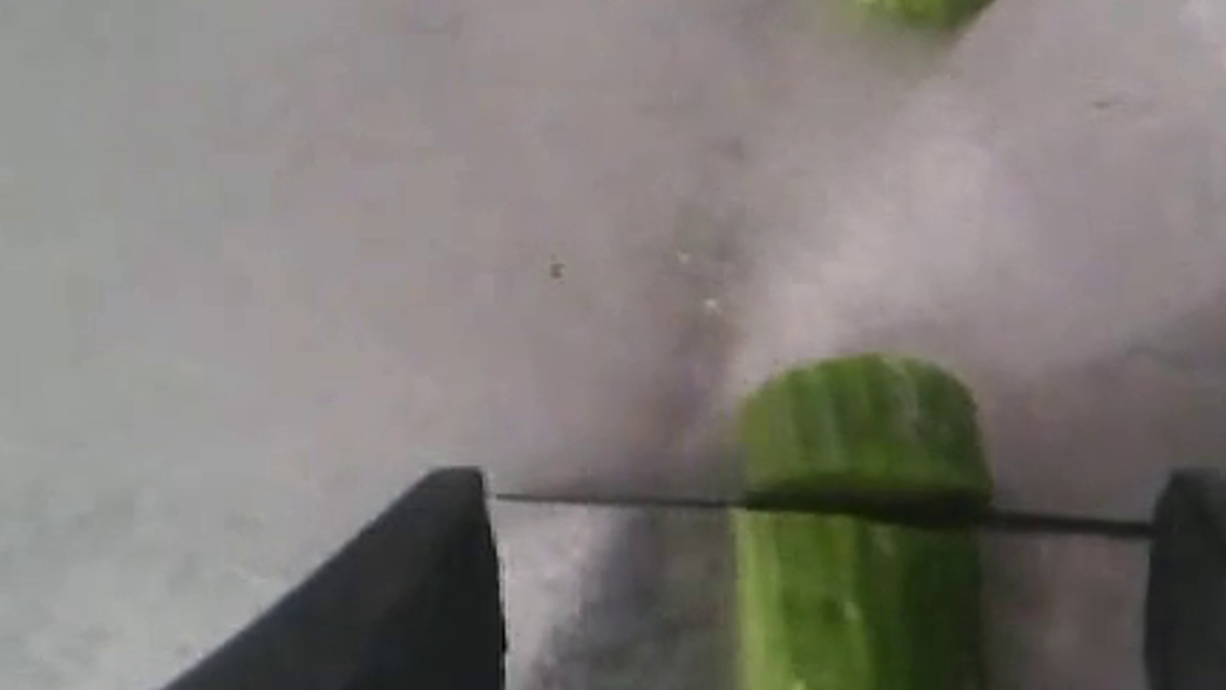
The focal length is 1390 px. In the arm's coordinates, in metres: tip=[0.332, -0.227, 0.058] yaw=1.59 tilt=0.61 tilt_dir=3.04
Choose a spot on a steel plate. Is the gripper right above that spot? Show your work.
Steel plate: pixel (330, 149)
Where the gripper would land: (817, 569)
Gap right in the image: about -0.054 m
Gap up in the image: about 0.047 m
Image right, in the arm's axes = (cos(yaw), sin(yaw)) = (cos(1.59), sin(1.59)) = (-0.019, 1.000)
Image up, in the arm's axes = (-sin(yaw), cos(yaw)) = (-1.000, -0.019)
Move = gap right * image right + gap up * image up = -0.054 * (-0.019, 1.000) + 0.047 * (-1.000, -0.019) = (-0.046, -0.055) m
New position = tip + move = (0.332, -0.227) + (-0.046, -0.055) = (0.286, -0.282) m
Distance to move = sqrt((-0.046)^2 + (-0.055)^2) = 0.072 m
Lined up (within 0.02 m)? 0.072 >= 0.02, so no
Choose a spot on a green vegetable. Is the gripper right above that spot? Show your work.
Green vegetable: pixel (869, 685)
Where the gripper would land: (817, 569)
Gap right in the image: about 0.005 m
Gap up in the image: about -0.010 m
Image right, in the arm's axes = (cos(yaw), sin(yaw)) = (cos(1.59), sin(1.59)) = (-0.019, 1.000)
Image up, in the arm's axes = (-sin(yaw), cos(yaw)) = (-1.000, -0.019)
Move = gap right * image right + gap up * image up = 0.005 * (-0.019, 1.000) + (-0.010) * (-1.000, -0.019) = (0.010, 0.005) m
New position = tip + move = (0.332, -0.227) + (0.010, 0.005) = (0.342, -0.222) m
Distance to move = sqrt(0.010^2 + 0.005^2) = 0.011 m
Lined up (within 0.02 m)? 0.011 < 0.02, so yes
